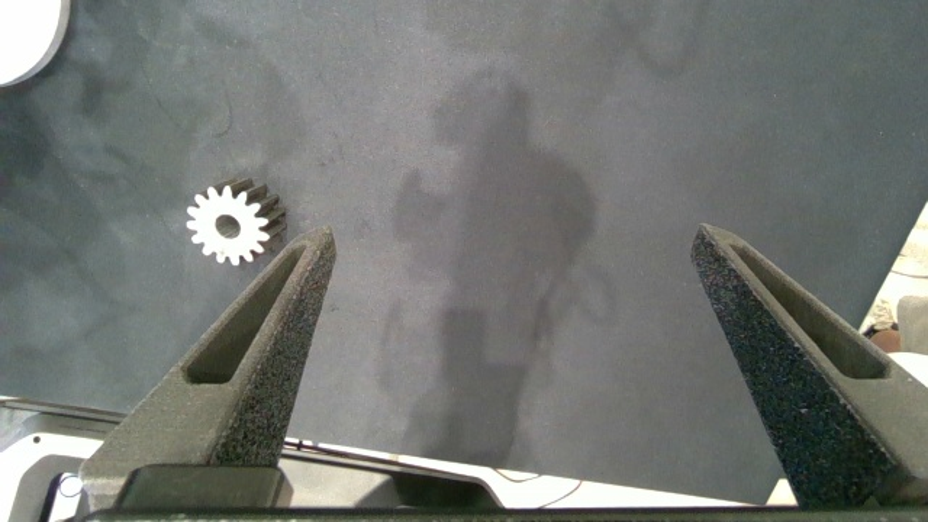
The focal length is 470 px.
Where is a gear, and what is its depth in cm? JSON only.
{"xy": [237, 224], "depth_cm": 30.0}
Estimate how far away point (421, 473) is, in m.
0.439
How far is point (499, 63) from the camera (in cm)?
28.0
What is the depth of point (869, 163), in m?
0.296
